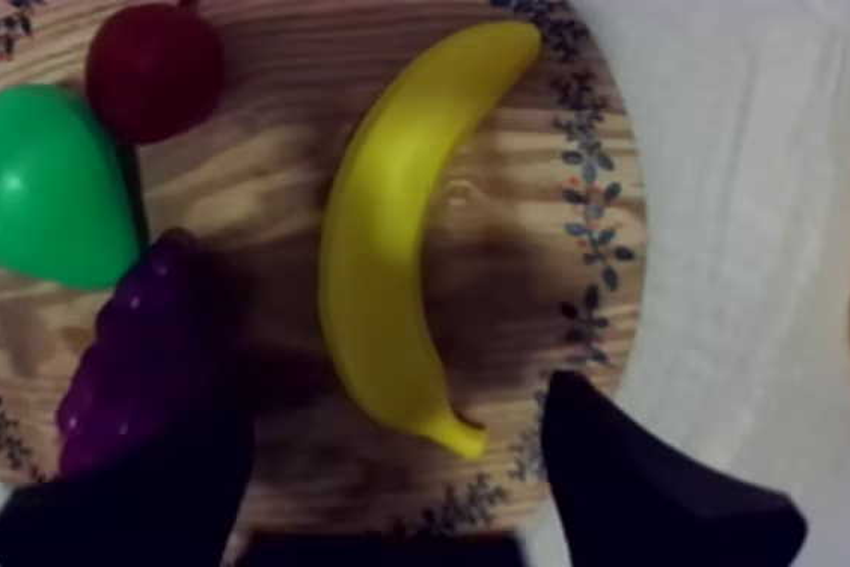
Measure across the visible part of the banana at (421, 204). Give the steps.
Actual size ≈ 12.5 cm
Edges: (391, 427), (445, 37)
Size in the image = √((445 - 391)² + (427 - 37)²) = 394 px
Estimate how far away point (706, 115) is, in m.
0.206
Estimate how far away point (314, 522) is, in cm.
21.6
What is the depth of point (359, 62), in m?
0.192
